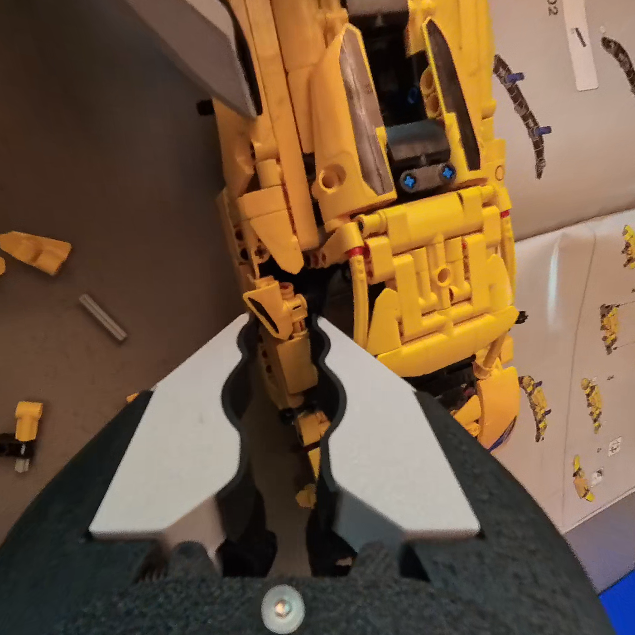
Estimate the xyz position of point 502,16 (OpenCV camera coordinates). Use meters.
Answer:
(0.089, -0.146, 0.209)

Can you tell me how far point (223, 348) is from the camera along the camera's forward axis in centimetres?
10.9

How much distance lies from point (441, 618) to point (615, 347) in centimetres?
31.1

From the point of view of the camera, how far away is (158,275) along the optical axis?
160 millimetres

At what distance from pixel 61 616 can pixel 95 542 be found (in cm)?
1.1

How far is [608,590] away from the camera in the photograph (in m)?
0.358

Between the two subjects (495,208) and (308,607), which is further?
(495,208)

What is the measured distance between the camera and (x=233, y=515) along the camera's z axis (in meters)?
0.067

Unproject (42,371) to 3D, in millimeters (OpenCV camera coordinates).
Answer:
(-117, 24, 144)

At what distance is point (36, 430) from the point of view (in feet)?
0.471

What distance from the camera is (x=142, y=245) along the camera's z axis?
0.156 metres

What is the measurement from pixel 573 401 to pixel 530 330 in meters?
0.087

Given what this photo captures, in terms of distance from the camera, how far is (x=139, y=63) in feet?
0.491

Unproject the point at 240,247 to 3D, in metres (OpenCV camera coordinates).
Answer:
(-0.034, -0.028, 0.156)

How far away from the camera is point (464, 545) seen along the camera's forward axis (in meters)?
0.059

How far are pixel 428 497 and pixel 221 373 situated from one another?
59 mm

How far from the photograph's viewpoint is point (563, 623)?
0.163 ft

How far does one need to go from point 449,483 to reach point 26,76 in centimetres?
18.9

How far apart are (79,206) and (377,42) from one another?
0.127 m
